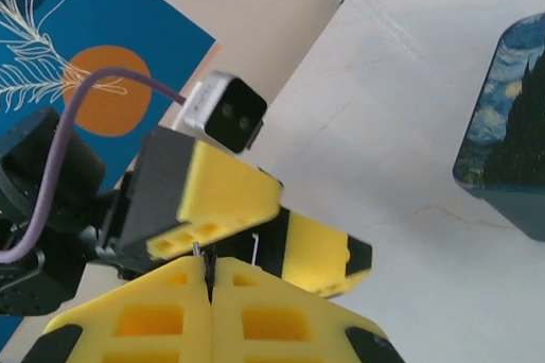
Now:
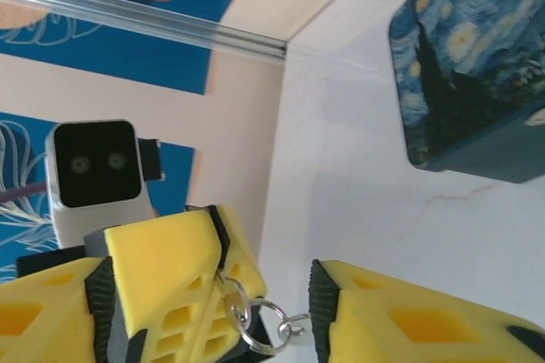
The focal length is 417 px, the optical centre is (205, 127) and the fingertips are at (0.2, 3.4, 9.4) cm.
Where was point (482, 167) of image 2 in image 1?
[517, 213]
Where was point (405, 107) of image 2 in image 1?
[478, 120]
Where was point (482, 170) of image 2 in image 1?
[513, 215]
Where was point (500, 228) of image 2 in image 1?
[487, 266]
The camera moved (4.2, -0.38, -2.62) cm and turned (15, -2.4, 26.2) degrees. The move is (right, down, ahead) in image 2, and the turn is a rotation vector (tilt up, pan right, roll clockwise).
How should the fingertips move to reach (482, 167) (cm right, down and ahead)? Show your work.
Same point in image 1: (517, 213)
Lens distortion: small
Without the rotation = (517, 213) rotated by (-15, 2.4, -26.2) degrees = (592, 167)
Shift in x = 592 − 482 = 110 px
Pixels from centre = 592 − 205 = 387 px
Depth = (focal length × move right − pixels from centre × move ahead) ÷ shift = (417 × 4.2 − 387 × (-2.62)) ÷ 110 = (1751.4 − (-1013.94)) ÷ 110 = 2765.34 ÷ 110 = 25.1 cm
Right of the camera ≈ 16.9 cm
Down from the camera ≈ 2.4 cm
Offset = (right, down, depth) − fingertips = (16.9, 2.4, 25.1) − (0.2, 3.4, 9.4) = (16.7, -1.0, 15.7) cm
Would closing now pinch that exact spot? no
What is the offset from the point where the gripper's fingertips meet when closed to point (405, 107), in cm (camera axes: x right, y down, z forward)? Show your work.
Same point in image 1: (478, 120)
Lens distortion: small
Without the rotation = (478, 120) rotated by (-15, 2.4, -26.2) degrees = (493, 100)
Shift in x = 493 − 405 = 88 px
Pixels from centre = 493 − 205 = 288 px
Depth = (focal length × move right − pixels from centre × move ahead) ÷ shift = (417 × 4.2 − 288 × (-2.62)) ÷ 88 = (1751.4 − (-754.56)) ÷ 88 = 2505.96 ÷ 88 = 28.5 cm
Right of the camera = (x − centre x) × depth ÷ focal length = (405 − 205) × 28.5 ÷ 417 = 13.7 cm
Down from the camera = (y − centre y) × depth ÷ focal length = (107 − 127) × 28.5 ÷ 417 = -1.4 cm
Offset = (right, down, depth) − fingertips = (13.7, -1.4, 28.5) − (0.2, 3.4, 9.4) = (13.5, -4.8, 19.1) cm
Would closing now pinch that exact spot? no
